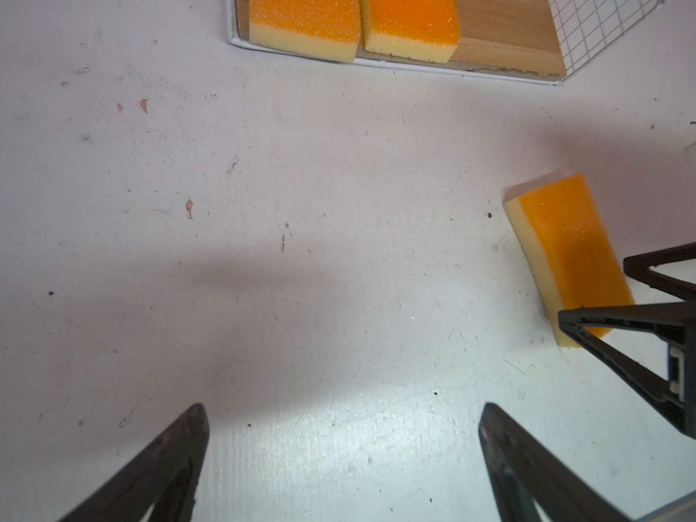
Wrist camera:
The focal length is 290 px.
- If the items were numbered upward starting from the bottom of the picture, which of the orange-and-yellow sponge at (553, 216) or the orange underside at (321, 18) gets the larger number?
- The orange underside
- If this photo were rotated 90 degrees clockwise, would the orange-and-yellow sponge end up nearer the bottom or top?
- Bottom
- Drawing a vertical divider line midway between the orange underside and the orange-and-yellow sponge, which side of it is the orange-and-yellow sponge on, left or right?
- Right
